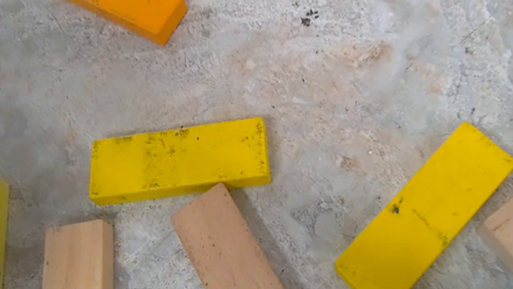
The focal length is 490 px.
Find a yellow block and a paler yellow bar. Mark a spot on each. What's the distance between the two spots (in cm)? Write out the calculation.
Yellow block: at (443, 196), depth ≈ 21.9 cm
Paler yellow bar: at (144, 167), depth ≈ 24.6 cm
Offset in the image plane ≈ 14.2 cm
Depth offset = 24.6 - 21.9 = 2.7 cm
Total distance = sqrt(offset in the image plane^2 + depth offset^2) = sqrt(14.2^2 + 2.7^2) = 14.5 cm
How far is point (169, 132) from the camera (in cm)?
25.2
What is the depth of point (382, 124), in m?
0.25
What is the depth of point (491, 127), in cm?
24.4
